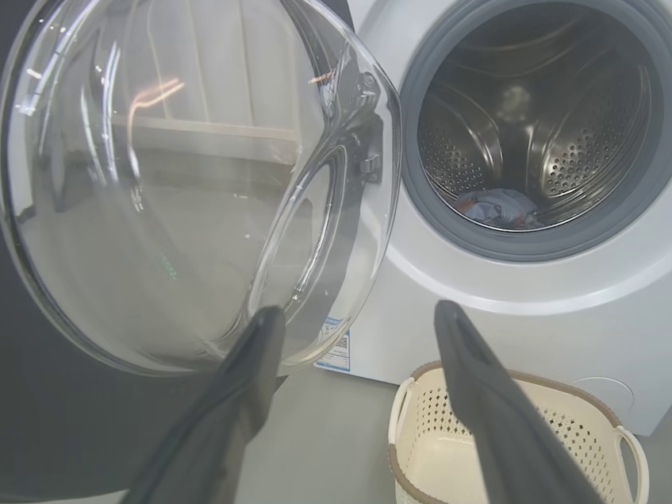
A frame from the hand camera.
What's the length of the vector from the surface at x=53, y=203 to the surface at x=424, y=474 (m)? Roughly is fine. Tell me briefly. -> Roughly 0.59 m in a straight line.
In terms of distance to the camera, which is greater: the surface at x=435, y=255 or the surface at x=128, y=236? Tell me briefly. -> Farther: the surface at x=435, y=255
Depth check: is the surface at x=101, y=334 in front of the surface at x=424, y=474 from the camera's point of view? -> yes
